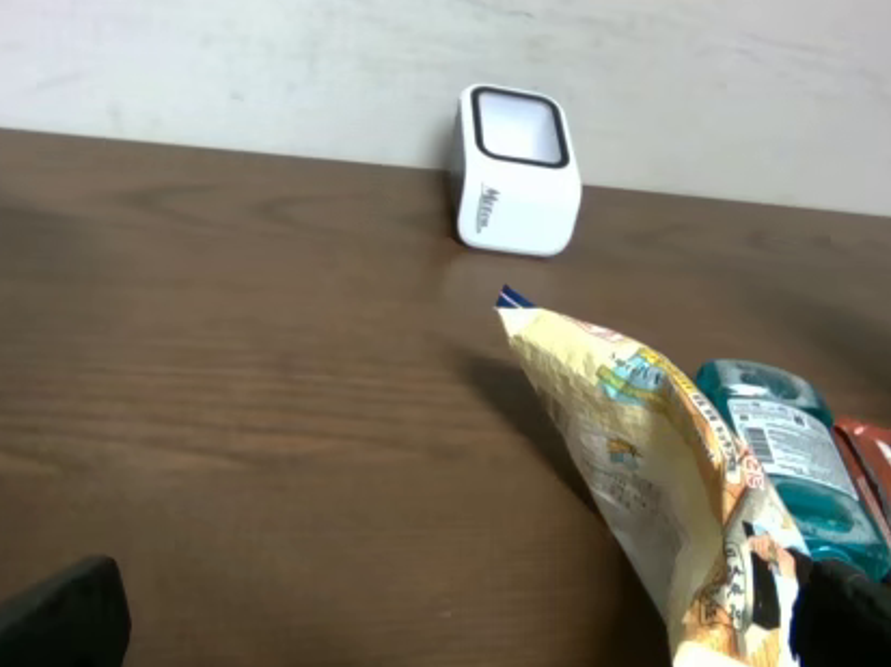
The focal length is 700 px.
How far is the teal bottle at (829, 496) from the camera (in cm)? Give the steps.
True size ≈ 13.0 cm
Edge pixels: (739, 362), (884, 577)
Size in pixels = √((884 - 739)² + (577 - 362)²) = 259 px
Depth = focal length · true size / size in pixels = 700 · 13.0 / 259 = 35.1 cm
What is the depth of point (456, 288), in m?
0.471
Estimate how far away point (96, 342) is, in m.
0.355
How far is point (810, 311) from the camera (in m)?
0.553
